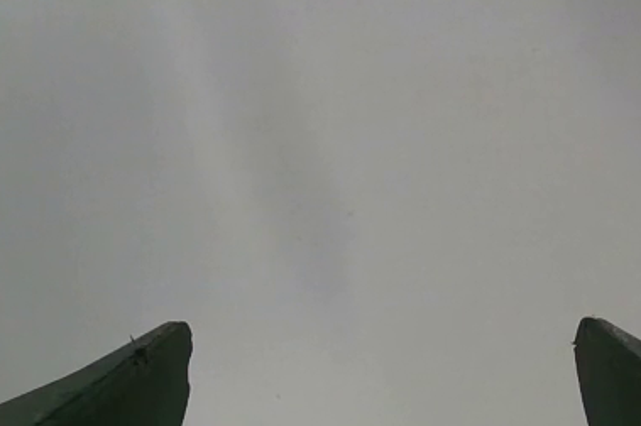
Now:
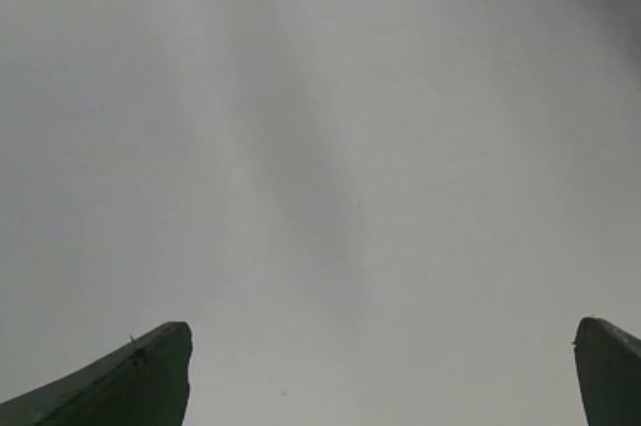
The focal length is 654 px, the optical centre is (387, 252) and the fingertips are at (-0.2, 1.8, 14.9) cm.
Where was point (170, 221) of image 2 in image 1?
[162, 228]
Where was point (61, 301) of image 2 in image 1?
[58, 306]
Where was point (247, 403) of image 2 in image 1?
[245, 402]
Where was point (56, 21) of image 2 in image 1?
[58, 44]
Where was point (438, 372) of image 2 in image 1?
[431, 372]
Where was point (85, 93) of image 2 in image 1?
[84, 110]
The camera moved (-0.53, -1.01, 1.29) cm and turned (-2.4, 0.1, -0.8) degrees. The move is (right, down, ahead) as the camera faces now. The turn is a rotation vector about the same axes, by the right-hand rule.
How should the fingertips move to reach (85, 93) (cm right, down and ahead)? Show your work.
Match in image 1: (84, 110)
Lens distortion: small
With the camera's turn undone = (84, 110) rotated by (2.4, -0.1, 0.8) degrees = (82, 77)
Shift in y = 77 - 93 = -16 px
Pixels from centre = 77 - 252 = -175 px
Depth = (focal length * move down - pixels from centre * move ahead) / shift = (654 * (-1.01) - (-175) * 1.29) / (-16) = (-660.54 - (-225.75)) / (-16) = -434.79 / (-16) = 27.2 cm
Right of the camera ≈ -12.7 cm
Down from the camera ≈ -6.7 cm
Offset = (right, down, depth) - fingertips = (-12.7, -6.7, 27.2) - (-0.2, 1.8, 14.9) = (-12.5, -8.5, 12.3) cm
Would the fingertips close on that exact spot? no
